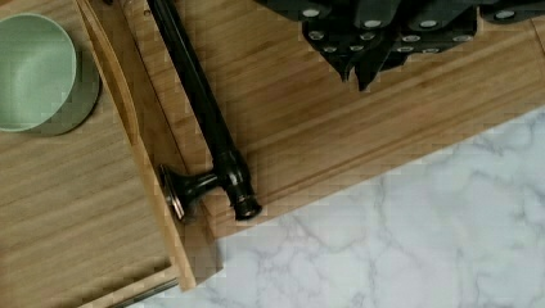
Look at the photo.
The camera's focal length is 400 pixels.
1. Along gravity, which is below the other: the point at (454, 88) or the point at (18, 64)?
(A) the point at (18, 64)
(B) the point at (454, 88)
(B) the point at (454, 88)
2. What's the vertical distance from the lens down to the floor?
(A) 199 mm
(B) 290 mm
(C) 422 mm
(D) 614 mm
(C) 422 mm
